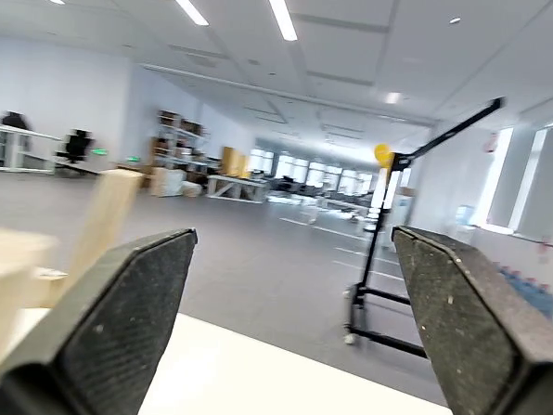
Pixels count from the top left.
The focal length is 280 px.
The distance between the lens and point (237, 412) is thirty centimetres.
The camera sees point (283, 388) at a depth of thirty-five centimetres.
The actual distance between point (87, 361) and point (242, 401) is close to thirty-three centimetres.
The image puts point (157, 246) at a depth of eight centimetres.
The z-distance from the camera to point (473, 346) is six centimetres.
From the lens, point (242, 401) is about thirty-two centimetres away.
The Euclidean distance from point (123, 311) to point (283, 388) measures thirty-six centimetres.
